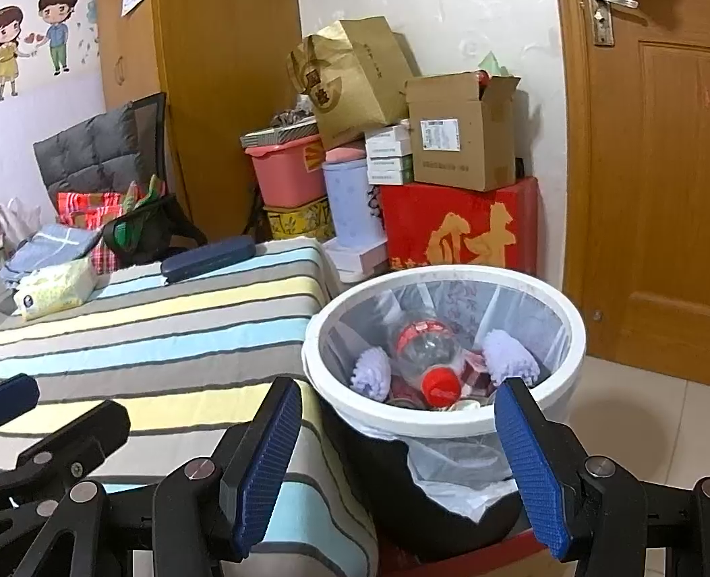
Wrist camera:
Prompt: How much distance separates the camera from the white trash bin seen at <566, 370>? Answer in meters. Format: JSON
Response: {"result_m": 0.262}

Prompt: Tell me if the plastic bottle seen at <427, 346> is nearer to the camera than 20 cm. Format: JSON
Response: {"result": false}

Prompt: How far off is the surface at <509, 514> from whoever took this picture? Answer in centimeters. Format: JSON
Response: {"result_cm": 36.9}

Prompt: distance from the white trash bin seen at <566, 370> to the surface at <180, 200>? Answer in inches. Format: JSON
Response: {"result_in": 45.5}

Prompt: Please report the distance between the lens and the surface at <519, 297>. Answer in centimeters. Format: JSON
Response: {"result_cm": 39.7}

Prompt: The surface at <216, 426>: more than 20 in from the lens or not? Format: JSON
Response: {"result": false}

